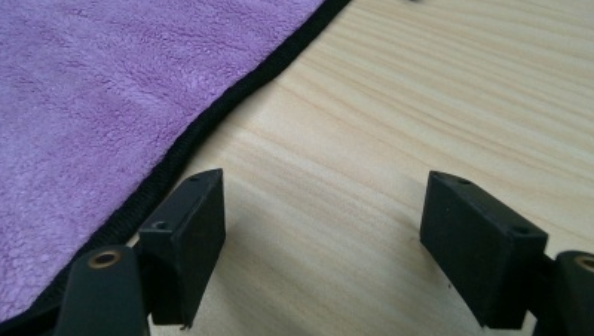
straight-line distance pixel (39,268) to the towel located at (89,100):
7.1 centimeters
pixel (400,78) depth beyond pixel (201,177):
5.9 centimeters
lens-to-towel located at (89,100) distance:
13.6 centimeters
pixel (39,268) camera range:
10.0 centimeters
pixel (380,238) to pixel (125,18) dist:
16.4 centimeters
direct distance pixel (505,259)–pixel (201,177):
7.1 centimeters
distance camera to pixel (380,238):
10.8 centimeters
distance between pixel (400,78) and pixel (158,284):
12.6 centimeters
